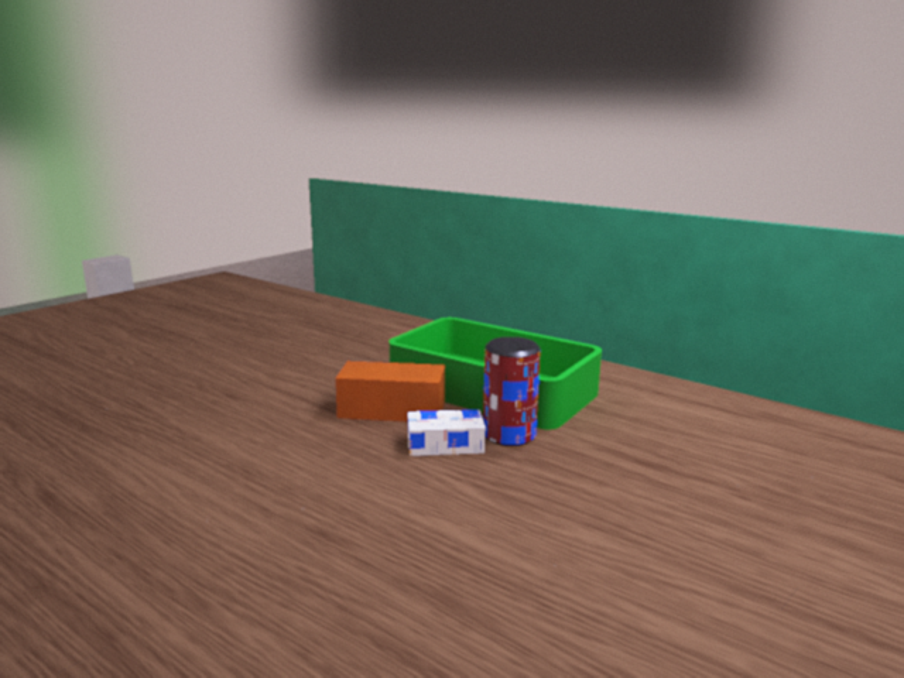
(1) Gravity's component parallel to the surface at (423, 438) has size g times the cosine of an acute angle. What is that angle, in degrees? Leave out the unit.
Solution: 0
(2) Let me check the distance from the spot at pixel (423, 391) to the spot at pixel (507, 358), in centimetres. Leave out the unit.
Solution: 14.1
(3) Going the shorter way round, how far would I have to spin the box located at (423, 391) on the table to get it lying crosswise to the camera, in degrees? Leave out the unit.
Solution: 6
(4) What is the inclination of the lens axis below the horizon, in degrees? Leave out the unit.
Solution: 18
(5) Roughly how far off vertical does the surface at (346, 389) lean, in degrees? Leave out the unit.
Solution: 0
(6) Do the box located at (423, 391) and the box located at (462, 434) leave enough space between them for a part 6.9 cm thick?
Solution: Nope
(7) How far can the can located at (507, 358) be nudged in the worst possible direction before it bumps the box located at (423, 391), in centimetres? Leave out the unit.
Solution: 6.2
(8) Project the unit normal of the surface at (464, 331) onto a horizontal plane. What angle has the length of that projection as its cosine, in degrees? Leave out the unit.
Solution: 0
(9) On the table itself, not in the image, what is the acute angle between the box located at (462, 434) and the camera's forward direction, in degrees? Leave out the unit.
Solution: 85
